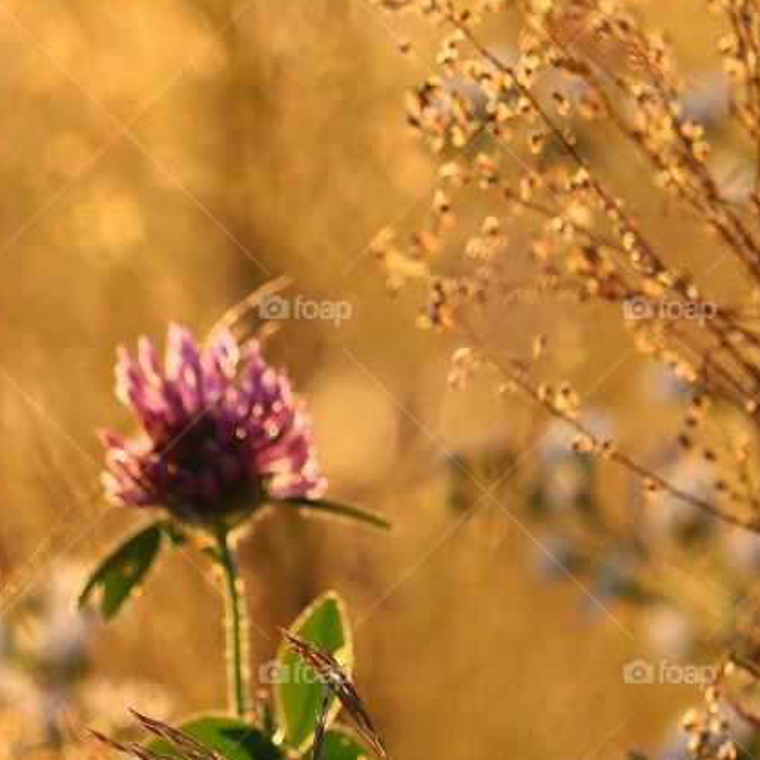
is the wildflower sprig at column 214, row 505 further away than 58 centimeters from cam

No

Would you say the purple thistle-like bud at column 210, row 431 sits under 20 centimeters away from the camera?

No

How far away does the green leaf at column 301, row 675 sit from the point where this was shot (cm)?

41.7 centimeters

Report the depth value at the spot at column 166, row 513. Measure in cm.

43.7 centimeters

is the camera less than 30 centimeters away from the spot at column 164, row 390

No

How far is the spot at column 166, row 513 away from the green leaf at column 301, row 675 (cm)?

3.3 centimeters

